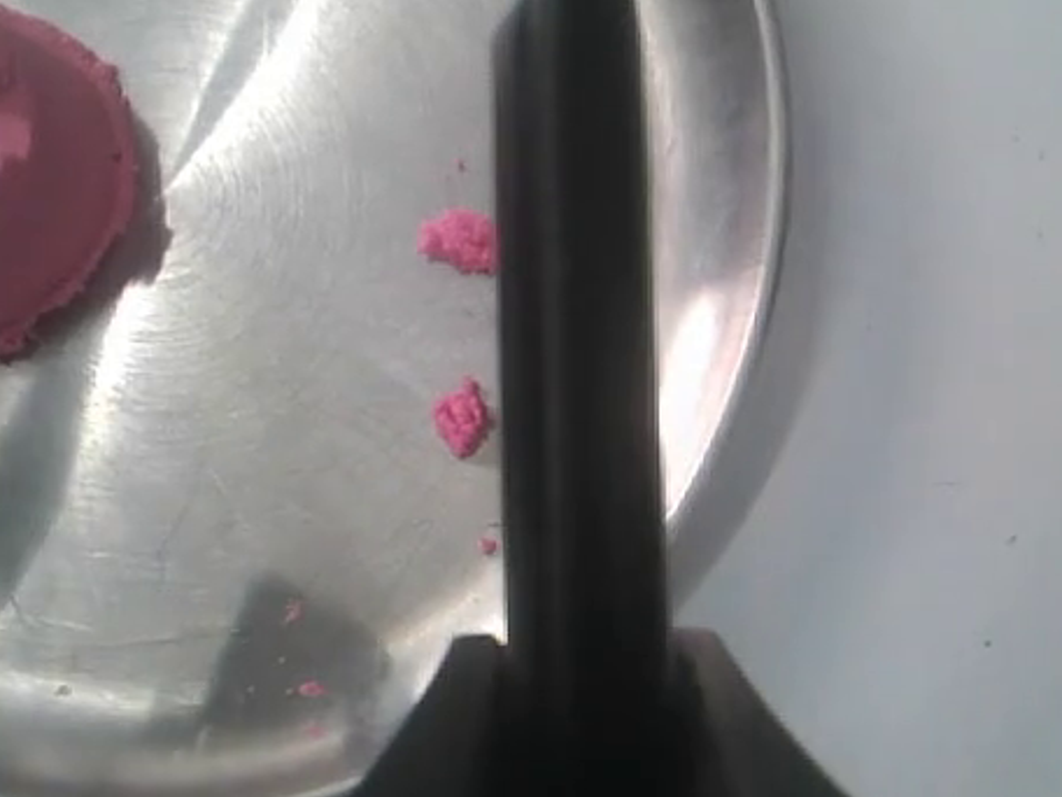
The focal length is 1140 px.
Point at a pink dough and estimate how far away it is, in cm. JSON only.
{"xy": [459, 238], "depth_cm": 22.9}
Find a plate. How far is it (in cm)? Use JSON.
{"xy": [180, 572], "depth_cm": 24.1}
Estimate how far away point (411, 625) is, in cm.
23.4
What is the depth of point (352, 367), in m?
0.236
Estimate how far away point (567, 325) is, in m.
0.106
